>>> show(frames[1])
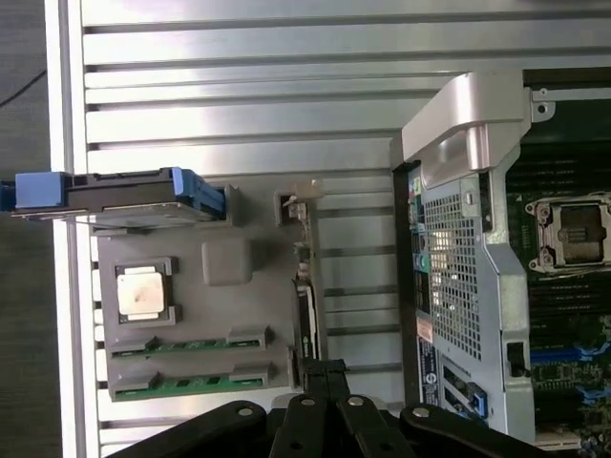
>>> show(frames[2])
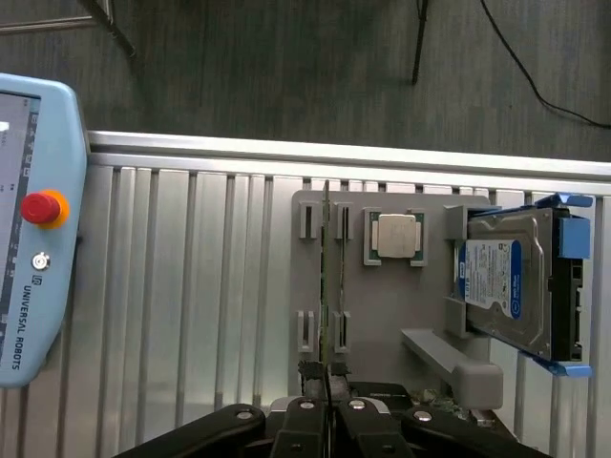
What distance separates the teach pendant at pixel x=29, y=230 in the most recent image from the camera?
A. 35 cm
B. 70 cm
A.
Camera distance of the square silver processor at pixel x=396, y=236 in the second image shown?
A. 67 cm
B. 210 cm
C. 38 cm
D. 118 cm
C.
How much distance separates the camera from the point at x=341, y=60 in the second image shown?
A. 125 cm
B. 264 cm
A.
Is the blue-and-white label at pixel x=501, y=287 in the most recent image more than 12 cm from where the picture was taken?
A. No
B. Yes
B.
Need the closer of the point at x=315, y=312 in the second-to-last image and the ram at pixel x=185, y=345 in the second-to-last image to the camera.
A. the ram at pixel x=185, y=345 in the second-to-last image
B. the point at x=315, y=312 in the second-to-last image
B.
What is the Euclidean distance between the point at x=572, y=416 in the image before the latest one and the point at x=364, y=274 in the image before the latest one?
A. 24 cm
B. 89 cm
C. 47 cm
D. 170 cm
A.
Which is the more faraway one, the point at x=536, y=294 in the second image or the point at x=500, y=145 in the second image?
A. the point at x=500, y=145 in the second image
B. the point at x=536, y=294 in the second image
A.
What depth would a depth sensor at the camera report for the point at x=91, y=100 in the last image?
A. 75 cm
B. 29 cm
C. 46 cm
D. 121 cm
D.
